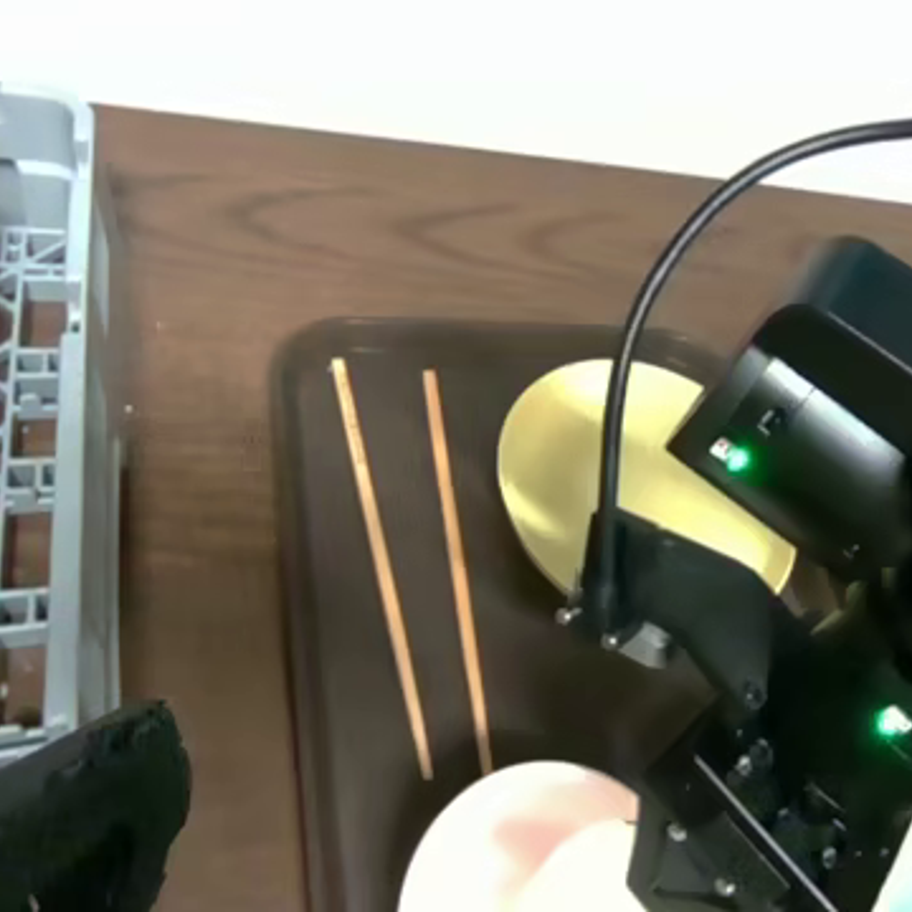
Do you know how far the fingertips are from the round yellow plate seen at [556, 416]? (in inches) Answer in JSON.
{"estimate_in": 15.8}
